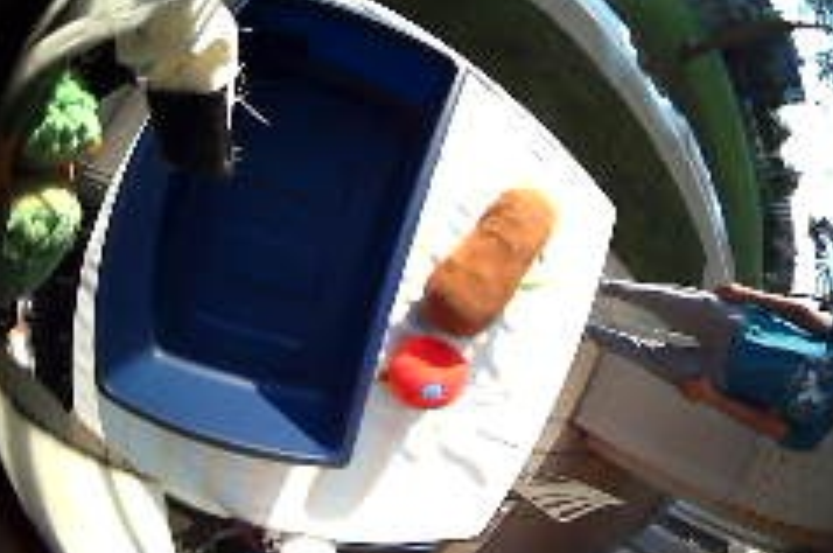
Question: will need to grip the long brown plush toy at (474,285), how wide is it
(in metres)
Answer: roughly 0.073 m

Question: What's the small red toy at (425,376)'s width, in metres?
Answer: roughly 0.080 m

